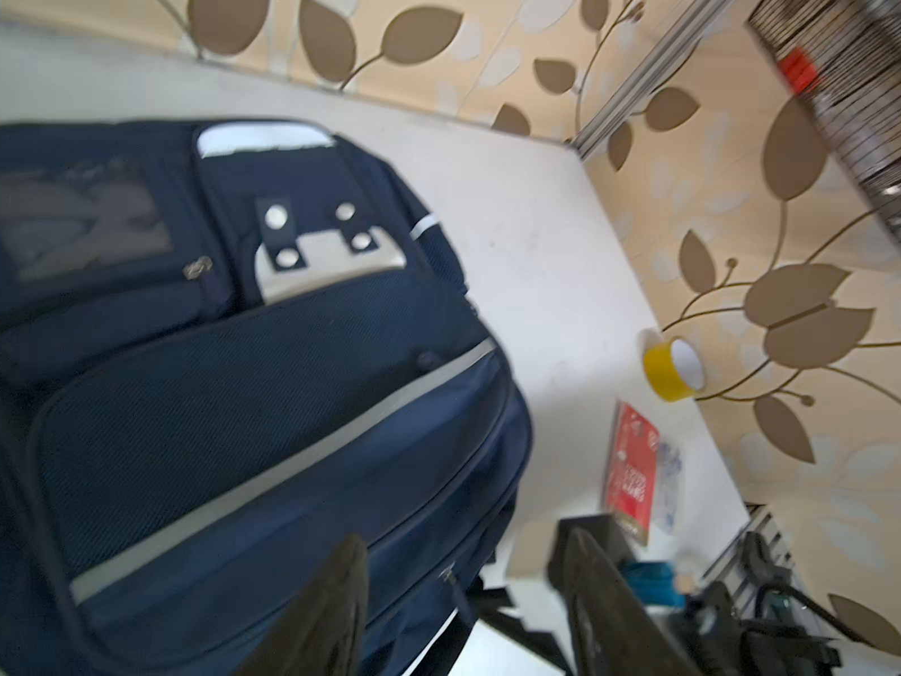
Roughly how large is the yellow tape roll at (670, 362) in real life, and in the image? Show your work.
True span ≈ 9.0 cm
Opposite edges: (649, 381), (699, 359)
Apparent span = √((699 − 649)² + (381 − 359)²) = 55 px
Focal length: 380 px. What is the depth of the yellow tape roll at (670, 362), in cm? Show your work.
Distance = focal length × true span / apparent span = 380 × 9.0 / 55 = 62.2 cm
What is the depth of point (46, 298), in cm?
22.1
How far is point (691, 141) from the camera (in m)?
0.667
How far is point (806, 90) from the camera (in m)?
0.465
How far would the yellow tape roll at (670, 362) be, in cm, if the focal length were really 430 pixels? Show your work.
Distance = focal length × true span / apparent span = 430 × 9.0 / 55 = 70.4 cm
